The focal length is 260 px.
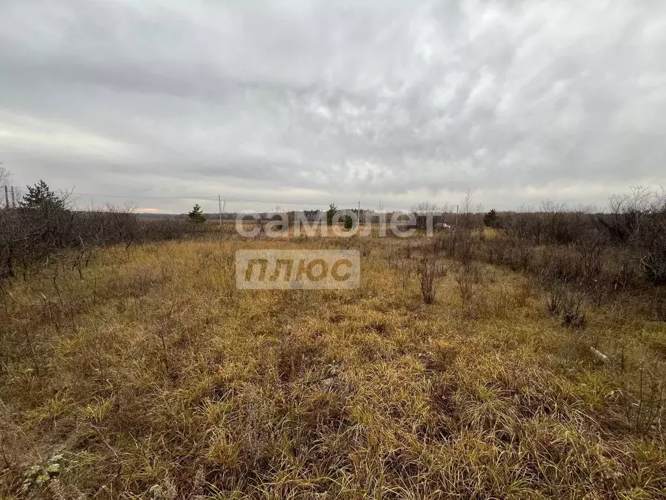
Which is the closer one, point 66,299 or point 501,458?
point 501,458

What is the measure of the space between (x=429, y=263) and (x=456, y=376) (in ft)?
18.6

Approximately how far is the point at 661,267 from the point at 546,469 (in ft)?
20.1

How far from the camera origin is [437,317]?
4.45 metres

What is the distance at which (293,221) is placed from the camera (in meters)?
23.5

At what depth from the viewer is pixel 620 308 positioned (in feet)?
15.2

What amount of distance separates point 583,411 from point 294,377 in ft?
9.10

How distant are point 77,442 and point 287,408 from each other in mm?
1668

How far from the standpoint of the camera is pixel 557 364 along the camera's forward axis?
9.97ft

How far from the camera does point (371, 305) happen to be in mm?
5066

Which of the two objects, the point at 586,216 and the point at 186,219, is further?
the point at 186,219

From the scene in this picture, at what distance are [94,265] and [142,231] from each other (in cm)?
780

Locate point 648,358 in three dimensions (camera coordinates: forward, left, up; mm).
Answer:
(3191, -3933, -1349)

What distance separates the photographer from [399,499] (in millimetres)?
1684

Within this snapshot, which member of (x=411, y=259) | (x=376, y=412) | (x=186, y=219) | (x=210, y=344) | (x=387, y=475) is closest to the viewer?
(x=387, y=475)

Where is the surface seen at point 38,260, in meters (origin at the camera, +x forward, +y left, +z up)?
(7.27, 8.36, -0.30)

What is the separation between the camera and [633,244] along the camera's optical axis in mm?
6203

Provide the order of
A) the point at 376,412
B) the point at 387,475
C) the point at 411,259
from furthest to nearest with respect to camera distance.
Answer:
the point at 411,259 → the point at 376,412 → the point at 387,475

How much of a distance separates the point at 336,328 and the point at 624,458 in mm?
3033

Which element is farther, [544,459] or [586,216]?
[586,216]

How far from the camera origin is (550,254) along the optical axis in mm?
7559

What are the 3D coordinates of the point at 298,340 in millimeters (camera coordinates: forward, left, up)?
(3676, 490, -1292)

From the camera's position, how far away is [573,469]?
180 centimetres
